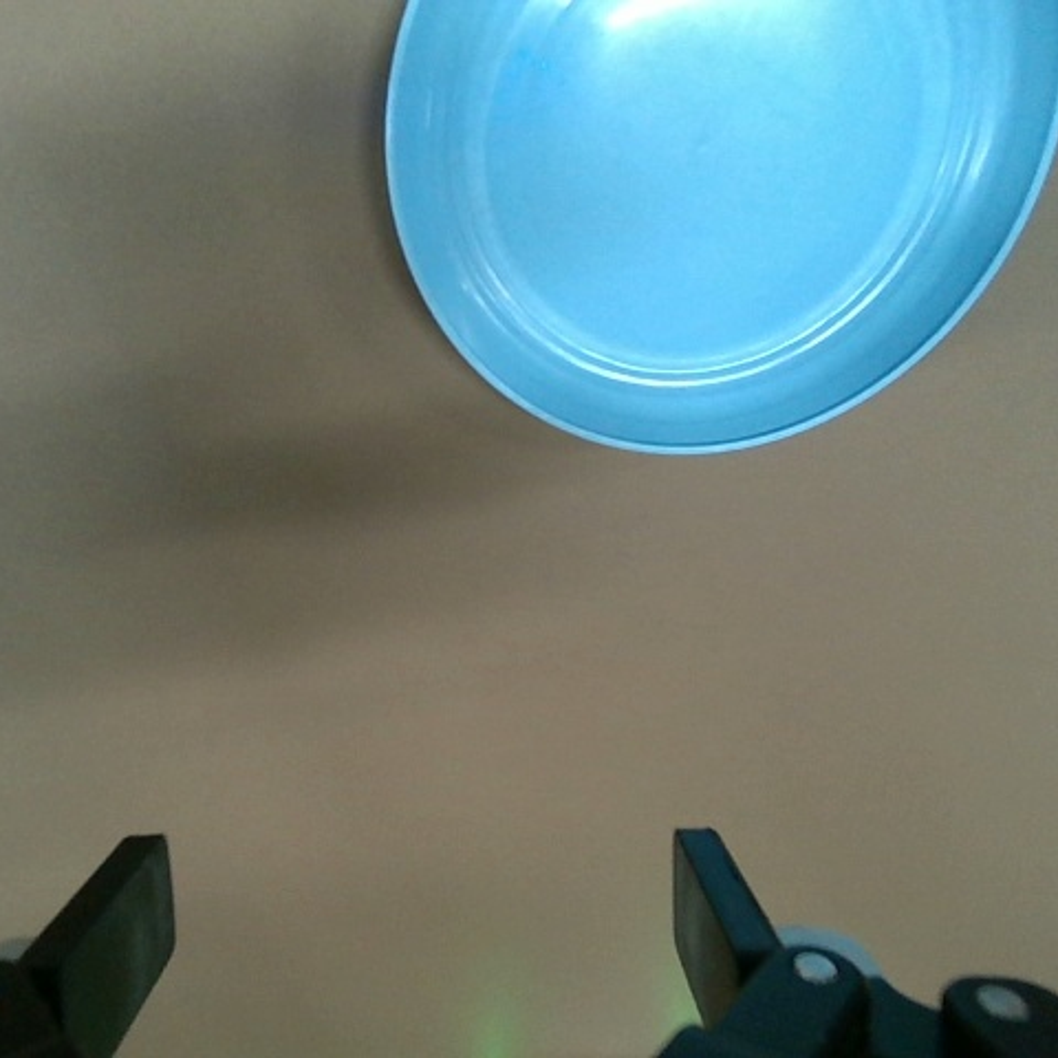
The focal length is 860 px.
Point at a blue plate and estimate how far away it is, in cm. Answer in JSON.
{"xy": [693, 221], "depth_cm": 28.1}
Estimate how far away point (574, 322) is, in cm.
29.6
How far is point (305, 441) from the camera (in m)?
0.327
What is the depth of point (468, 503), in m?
0.341
